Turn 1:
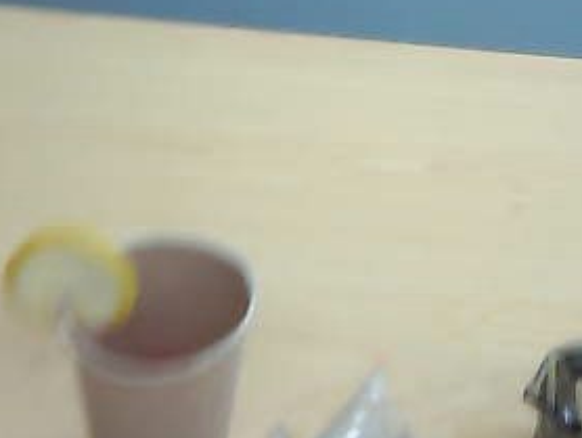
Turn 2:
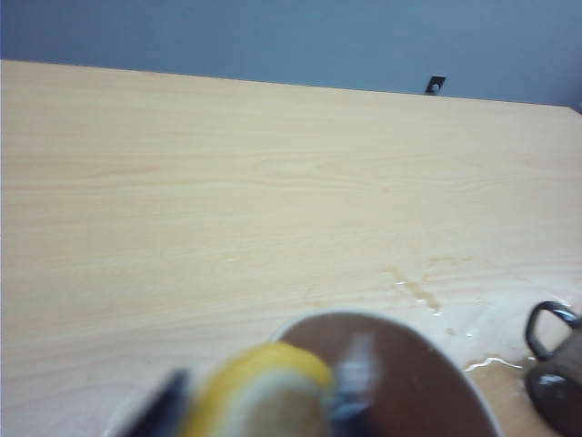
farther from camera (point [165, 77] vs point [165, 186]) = point [165, 77]
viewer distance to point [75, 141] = 33.0 cm
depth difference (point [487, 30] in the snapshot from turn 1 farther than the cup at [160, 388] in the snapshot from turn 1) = 142.1 cm
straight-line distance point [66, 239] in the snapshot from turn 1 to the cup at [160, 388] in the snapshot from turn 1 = 6.6 cm
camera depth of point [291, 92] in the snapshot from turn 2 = 52.0 cm
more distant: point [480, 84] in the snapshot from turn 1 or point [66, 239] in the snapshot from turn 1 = point [480, 84] in the snapshot from turn 1
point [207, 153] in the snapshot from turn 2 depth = 36.5 cm
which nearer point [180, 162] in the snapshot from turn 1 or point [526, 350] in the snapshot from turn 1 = point [526, 350] in the snapshot from turn 1
